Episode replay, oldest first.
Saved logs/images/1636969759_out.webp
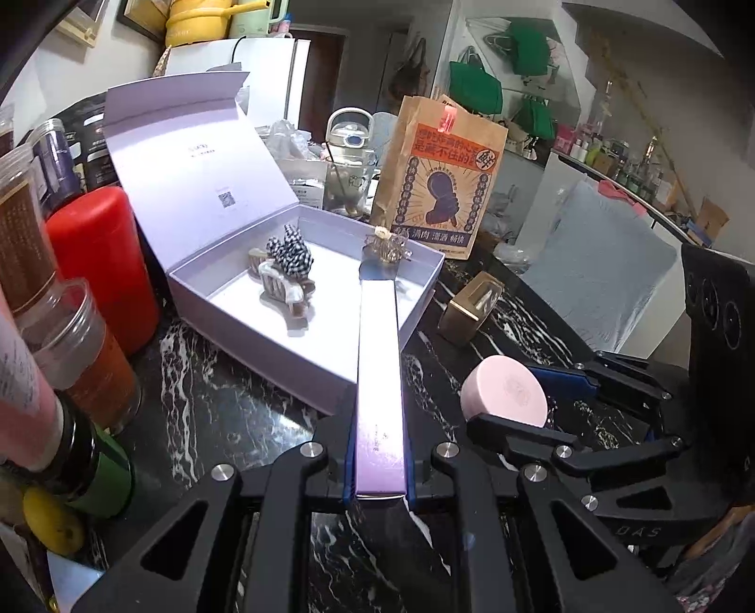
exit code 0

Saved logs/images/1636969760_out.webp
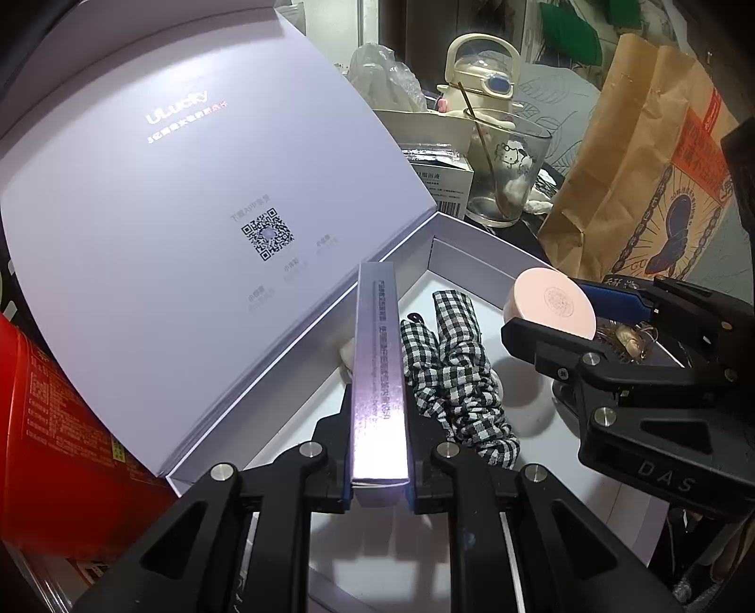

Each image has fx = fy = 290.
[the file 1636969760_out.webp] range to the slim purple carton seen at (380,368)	0.098 m.
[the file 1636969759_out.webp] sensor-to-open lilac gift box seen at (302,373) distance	0.204 m.
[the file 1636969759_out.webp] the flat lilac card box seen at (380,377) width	0.014 m.
